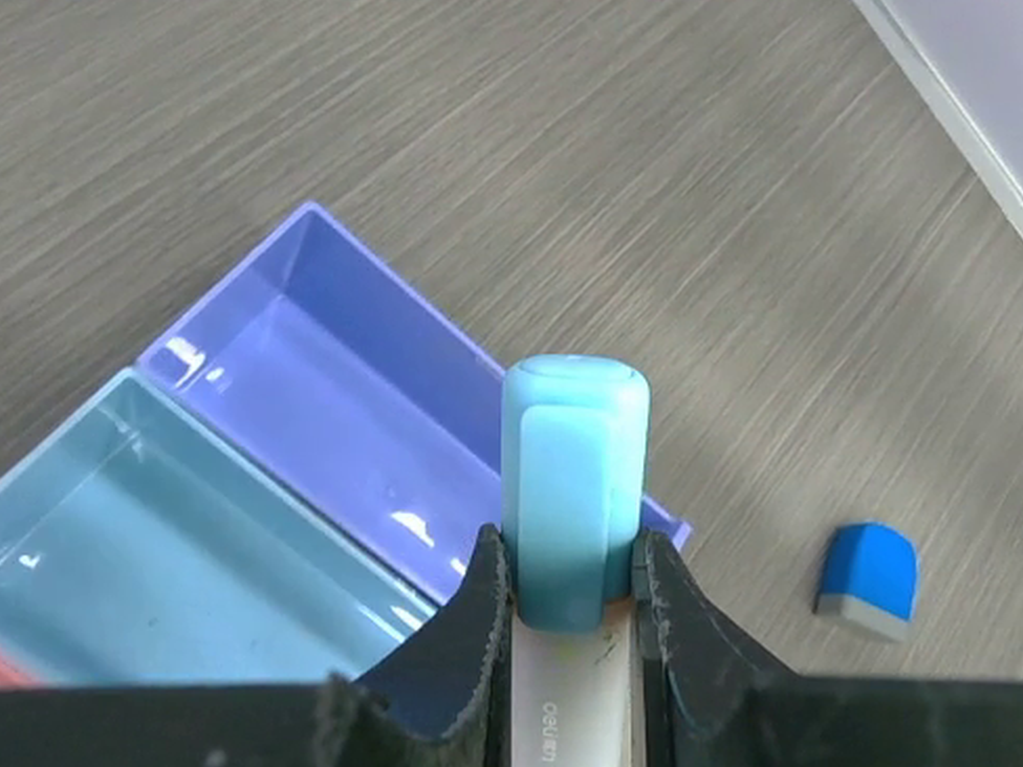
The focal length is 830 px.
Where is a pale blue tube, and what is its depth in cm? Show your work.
Position in the image: (575, 411)
Edge pixels: (575, 357), (575, 631)
Span in the image = 631 − 357 = 274 px
Real span ≈ 4.4 cm
Depth = focal length × real span / span in the image = 830 × 4.4 / 274 = 13.3 cm
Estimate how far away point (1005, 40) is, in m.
0.546
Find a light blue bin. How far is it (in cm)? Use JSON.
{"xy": [133, 554], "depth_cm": 27.4}
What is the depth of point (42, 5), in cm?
29.3
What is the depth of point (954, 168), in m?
0.509
